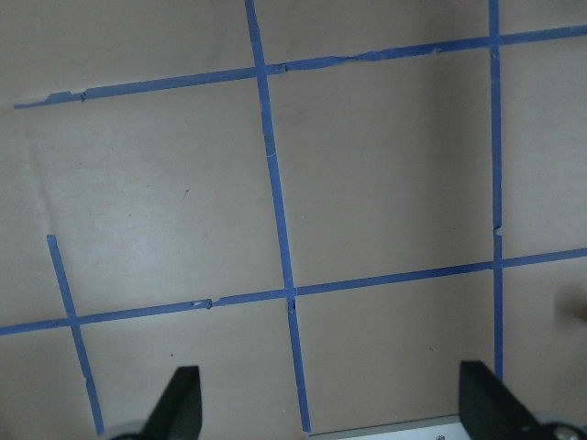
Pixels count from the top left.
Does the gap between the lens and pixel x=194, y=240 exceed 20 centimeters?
Yes.
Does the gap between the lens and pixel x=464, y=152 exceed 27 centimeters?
Yes.
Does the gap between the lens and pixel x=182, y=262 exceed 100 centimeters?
No.
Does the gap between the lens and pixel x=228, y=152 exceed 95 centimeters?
No.
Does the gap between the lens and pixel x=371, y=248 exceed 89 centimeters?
No.
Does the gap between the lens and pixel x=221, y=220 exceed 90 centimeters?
No.
